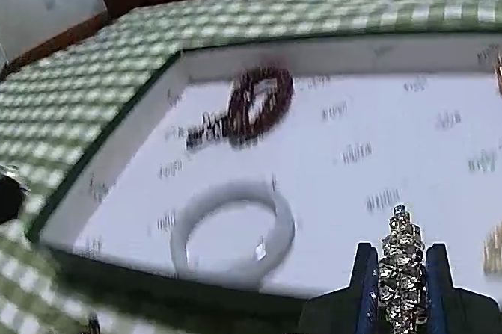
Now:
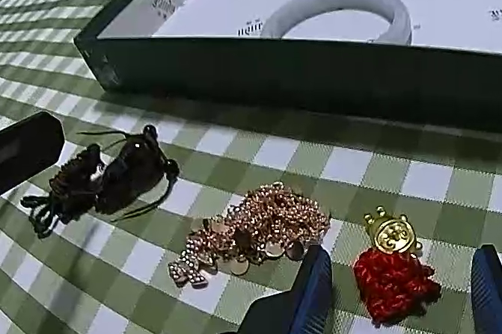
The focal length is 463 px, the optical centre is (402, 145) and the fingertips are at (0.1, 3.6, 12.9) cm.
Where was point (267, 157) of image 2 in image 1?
out of view
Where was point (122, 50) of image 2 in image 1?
[61, 255]
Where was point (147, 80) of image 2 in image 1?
[86, 276]
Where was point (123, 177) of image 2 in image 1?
out of view
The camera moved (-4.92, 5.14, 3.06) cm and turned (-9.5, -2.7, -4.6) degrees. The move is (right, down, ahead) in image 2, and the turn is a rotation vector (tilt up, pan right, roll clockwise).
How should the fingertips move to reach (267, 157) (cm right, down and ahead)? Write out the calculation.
Same point in image 1: out of view, so can't triangulate
Depth by eye ~ 16.4 cm
Right of the camera = (x - centre x) * depth / focal length = (267 - 402) * 16.4 / 463 = -4.8 cm
Down from the camera = (y - centre y) * depth / focal length = (157 - 145) * 16.4 / 463 = 0.4 cm
From the fingertips = (right, down, depth) - fingertips = (-4.8, 0.4, 16.4) - (0.1, 3.6, 12.9) = (-4.9, -3.2, 3.5) cm
Is that point where the fingertips would close? no
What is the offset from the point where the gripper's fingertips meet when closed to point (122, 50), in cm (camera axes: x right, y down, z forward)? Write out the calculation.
Same point in image 1: (61, 255)
Lens distortion: too large to triangulate
Depth by eye ~ 17.1 cm
Right of the camera ~ -12.2 cm
Down from the camera ~ -4.1 cm
From the fingertips = (right, down, depth) - fingertips = (-12.2, -4.1, 17.1) - (0.1, 3.6, 12.9) = (-12.3, -7.7, 4.2) cm
Is that point where the fingertips would close? no
